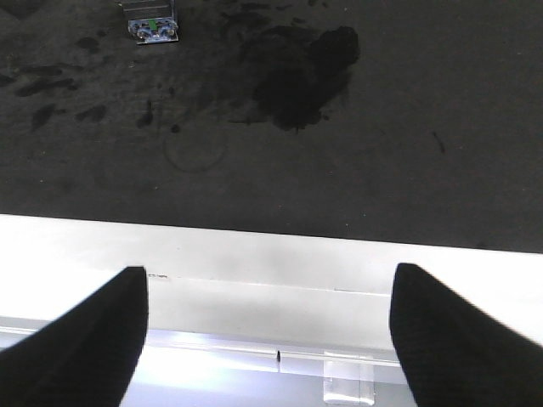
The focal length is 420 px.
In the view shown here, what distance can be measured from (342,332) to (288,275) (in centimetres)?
4.0

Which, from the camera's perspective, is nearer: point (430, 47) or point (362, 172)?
point (362, 172)

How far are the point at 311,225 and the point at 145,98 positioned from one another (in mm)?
155

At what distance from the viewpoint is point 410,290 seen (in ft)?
0.347

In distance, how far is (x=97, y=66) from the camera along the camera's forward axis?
322mm

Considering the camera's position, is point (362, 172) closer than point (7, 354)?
No

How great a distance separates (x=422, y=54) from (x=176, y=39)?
0.626 ft

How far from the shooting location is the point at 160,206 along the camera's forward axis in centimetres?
27.3

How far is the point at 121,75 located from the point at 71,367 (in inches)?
11.20

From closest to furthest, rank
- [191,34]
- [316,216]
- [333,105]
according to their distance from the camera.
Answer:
1. [316,216]
2. [333,105]
3. [191,34]

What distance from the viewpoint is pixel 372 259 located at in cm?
23.4

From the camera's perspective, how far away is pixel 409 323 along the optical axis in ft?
0.352

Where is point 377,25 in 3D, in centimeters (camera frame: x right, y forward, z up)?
(8.5, 33.3, 14.2)

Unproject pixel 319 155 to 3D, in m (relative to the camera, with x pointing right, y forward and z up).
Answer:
(0.033, 0.286, 0.033)

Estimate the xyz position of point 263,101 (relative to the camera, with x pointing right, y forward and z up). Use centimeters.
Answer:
(-0.6, 30.6, 7.5)

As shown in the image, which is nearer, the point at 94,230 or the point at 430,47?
the point at 94,230

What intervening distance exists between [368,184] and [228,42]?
0.160 m

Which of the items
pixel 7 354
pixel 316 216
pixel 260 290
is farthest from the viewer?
pixel 316 216

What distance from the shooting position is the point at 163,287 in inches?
9.09

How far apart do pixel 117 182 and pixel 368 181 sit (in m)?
0.166

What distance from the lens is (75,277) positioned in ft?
0.766

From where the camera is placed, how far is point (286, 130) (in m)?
0.295

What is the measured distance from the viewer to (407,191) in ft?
0.898
